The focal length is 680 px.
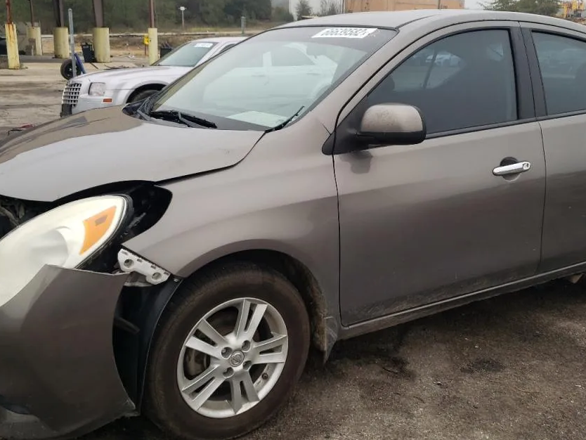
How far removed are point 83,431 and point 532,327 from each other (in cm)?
262

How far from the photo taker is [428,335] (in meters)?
3.82

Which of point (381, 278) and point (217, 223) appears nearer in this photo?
point (217, 223)

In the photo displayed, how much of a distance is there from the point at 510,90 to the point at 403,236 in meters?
1.06

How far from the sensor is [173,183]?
257cm

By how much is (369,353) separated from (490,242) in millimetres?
859

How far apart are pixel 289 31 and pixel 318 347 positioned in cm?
183

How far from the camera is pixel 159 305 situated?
2.46m

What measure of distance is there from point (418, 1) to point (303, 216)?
75066mm

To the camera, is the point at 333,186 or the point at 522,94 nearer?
the point at 333,186

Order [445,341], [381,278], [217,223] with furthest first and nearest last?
[445,341] → [381,278] → [217,223]

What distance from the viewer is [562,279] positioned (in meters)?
4.66

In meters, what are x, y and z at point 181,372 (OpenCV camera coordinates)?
(-0.42, 0.57, 2.59)

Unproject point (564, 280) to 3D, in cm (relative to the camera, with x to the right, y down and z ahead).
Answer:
(187, 42, 463)

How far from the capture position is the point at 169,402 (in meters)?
2.56

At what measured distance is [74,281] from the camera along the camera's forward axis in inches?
89.9

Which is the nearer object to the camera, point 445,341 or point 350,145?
point 350,145

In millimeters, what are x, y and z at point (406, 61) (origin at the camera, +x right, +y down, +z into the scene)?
(524, -731, 3141)

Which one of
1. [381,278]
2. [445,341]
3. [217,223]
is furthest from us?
[445,341]

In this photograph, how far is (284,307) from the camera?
9.06 feet

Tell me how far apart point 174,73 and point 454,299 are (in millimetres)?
7750

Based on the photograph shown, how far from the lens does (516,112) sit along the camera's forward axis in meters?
3.46

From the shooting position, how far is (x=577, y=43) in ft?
12.5
